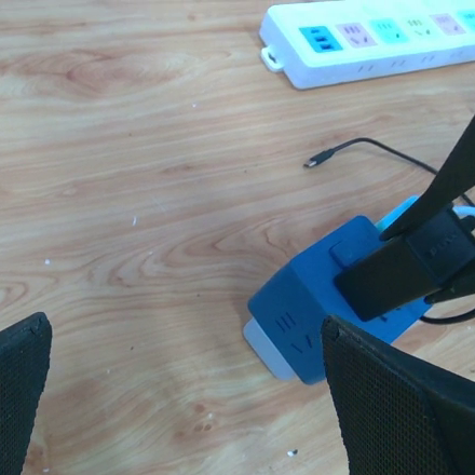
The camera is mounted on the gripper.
Along the approach direction, how far must the gripper still advance to reach the white power strip at (337,42)?
approximately 340mm
Identify whether the white power strip at (337,42) is left or right of the gripper in the image.
right
